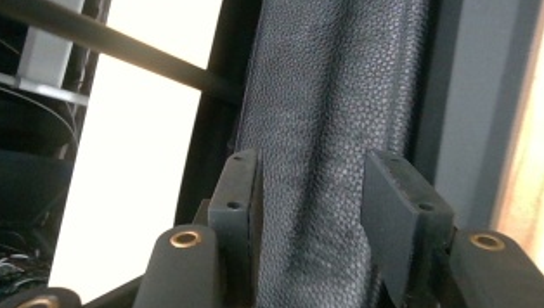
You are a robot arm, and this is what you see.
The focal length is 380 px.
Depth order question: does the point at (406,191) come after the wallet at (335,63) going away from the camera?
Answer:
No.
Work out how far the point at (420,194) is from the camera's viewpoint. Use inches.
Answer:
3.2 in.
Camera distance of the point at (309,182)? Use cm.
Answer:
17.4 cm.
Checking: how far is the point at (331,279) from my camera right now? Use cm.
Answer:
15.9 cm.
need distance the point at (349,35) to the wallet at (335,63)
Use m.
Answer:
0.014 m.
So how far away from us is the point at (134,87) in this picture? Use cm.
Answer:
32.5 cm.
